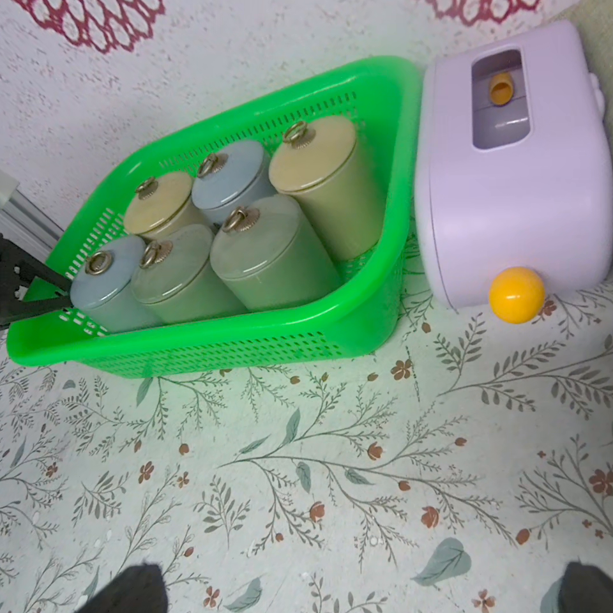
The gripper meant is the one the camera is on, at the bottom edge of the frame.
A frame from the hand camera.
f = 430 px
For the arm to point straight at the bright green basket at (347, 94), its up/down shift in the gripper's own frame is 10.7 cm up.
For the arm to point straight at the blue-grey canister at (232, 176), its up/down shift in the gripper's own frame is 4.5 cm up.
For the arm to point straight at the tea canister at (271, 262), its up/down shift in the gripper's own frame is 0.3 cm up.
